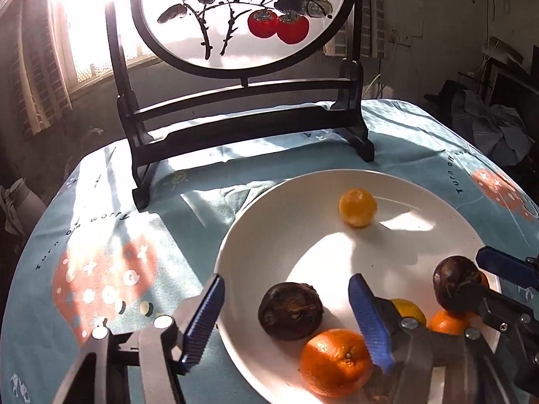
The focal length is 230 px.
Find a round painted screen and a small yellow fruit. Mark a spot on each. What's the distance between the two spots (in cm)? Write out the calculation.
Round painted screen: pixel (244, 22), depth ≈ 22.0 cm
Small yellow fruit: pixel (358, 208), depth ≈ 21.6 cm
Difference in the image plane ≈ 27.2 cm
Depth difference = 22.0 - 21.6 = 0.4 cm
Straight-line distance = sqrt(difference in the image plane^2 + depth difference^2) = sqrt(27.2^2 + 0.4^2) = 27.2 cm
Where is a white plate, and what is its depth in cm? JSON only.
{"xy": [248, 219], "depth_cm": 20.9}
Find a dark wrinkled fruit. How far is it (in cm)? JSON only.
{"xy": [290, 311], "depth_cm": 14.6}
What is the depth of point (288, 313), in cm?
14.6
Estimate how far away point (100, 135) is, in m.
0.66
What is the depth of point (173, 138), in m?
0.30
